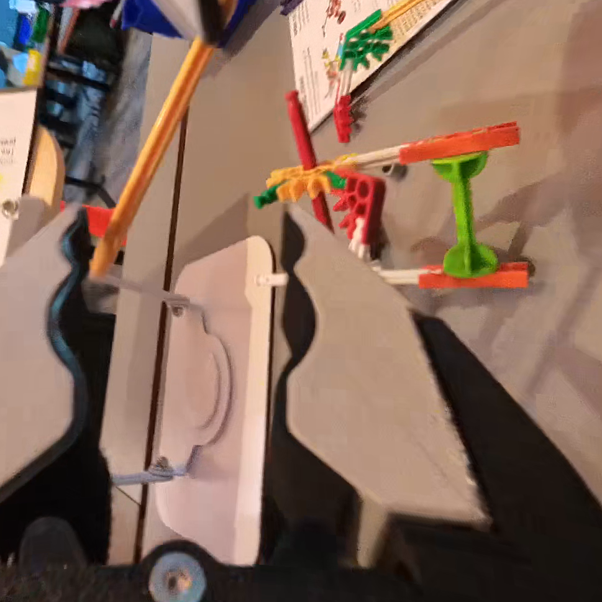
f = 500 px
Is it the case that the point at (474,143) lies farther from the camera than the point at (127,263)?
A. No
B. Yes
A. No
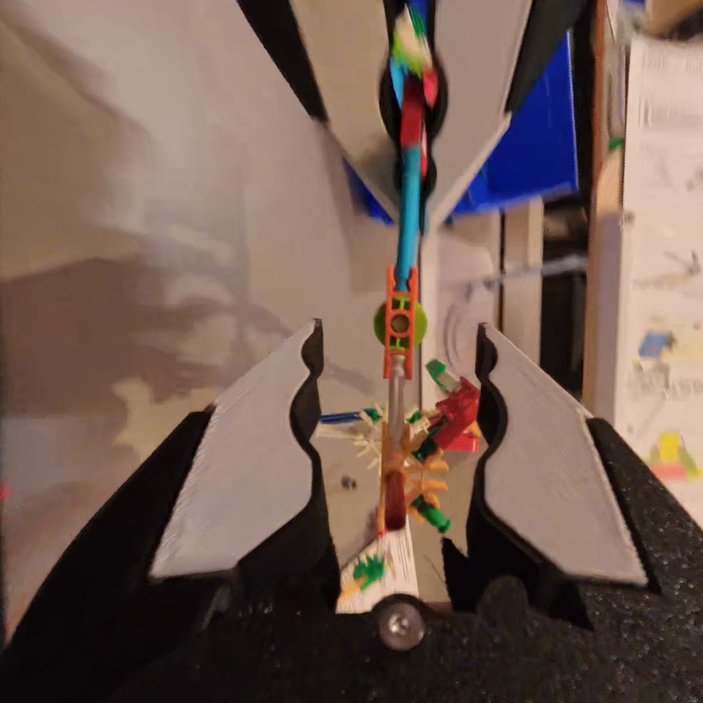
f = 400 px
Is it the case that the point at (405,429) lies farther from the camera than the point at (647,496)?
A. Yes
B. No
A. Yes
